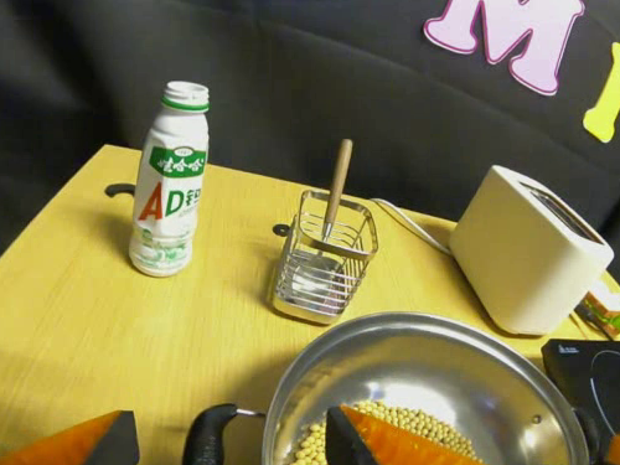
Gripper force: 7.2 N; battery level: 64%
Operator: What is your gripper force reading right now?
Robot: My gripper force reading is 7.2 N.
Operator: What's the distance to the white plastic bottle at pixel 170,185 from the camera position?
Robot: 30.5 cm.
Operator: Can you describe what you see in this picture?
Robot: A wooden table holds a white bottle, a wire basket with a wooden-handled utensil, a white appliance and a metal pan containing small yellow round pieces, with a dark cloth behind and orange-tipped gripper fingers in front.
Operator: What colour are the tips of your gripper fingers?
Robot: Orange
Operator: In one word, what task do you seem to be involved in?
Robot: Cooking
